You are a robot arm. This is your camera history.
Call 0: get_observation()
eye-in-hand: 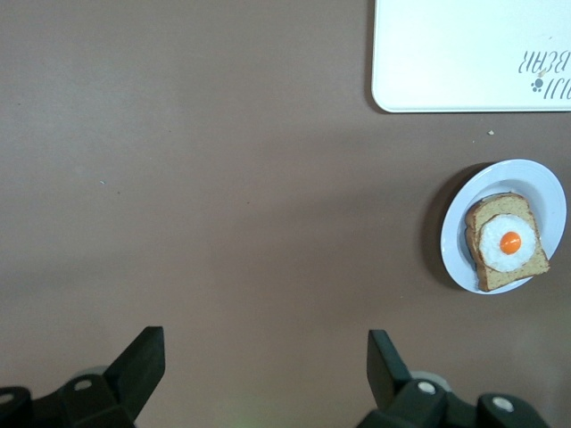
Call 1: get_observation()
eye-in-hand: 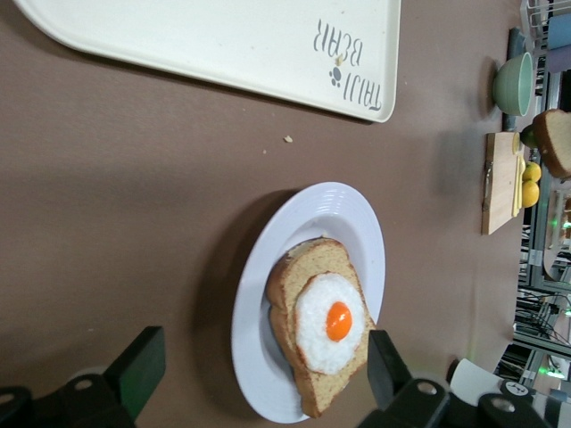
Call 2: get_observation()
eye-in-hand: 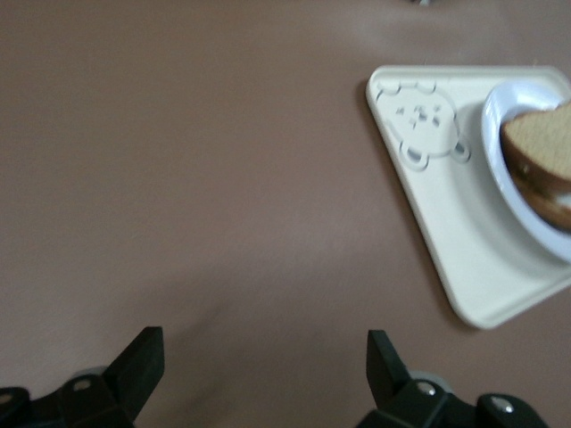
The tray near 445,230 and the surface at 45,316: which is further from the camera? The tray near 445,230
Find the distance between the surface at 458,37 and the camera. Roughly 450 millimeters
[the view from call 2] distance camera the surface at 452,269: Roughly 315 millimeters
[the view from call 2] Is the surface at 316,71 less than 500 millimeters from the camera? Yes
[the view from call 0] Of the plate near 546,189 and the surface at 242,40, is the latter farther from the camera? No
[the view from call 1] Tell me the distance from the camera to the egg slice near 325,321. Roughly 305 millimeters
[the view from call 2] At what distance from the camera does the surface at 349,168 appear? Roughly 312 millimeters
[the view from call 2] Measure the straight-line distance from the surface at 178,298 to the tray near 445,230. Roughly 247 millimeters
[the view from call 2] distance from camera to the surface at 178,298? Roughly 224 millimeters
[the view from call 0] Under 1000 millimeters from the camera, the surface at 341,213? Yes
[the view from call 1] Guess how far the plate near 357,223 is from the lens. Roughly 352 millimeters
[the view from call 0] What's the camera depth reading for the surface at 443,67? Roughly 482 millimeters
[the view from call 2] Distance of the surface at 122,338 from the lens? Roughly 205 millimeters
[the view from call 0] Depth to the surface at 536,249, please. Roughly 541 millimeters
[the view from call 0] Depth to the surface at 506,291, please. Roughly 611 millimeters
